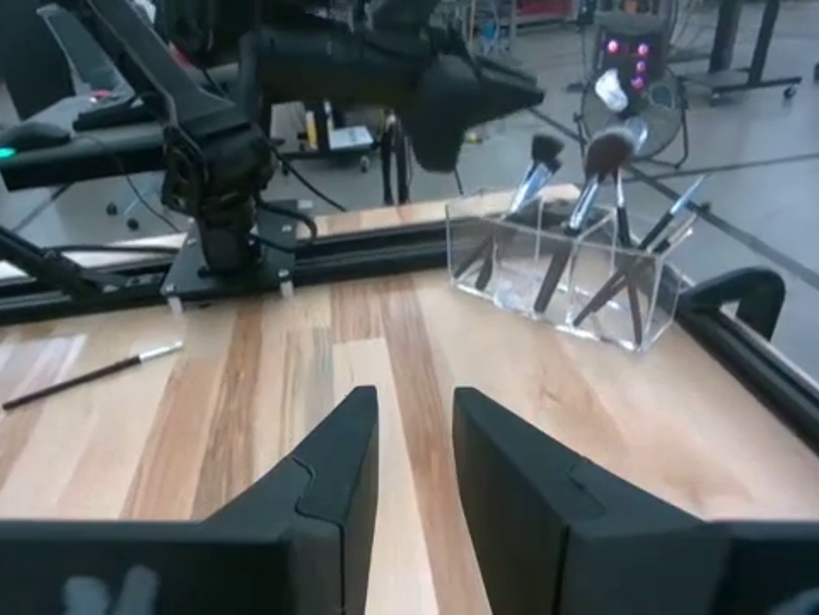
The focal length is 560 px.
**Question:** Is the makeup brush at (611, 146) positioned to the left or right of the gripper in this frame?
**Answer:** Right

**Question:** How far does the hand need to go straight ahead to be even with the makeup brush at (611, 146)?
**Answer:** 331 millimetres

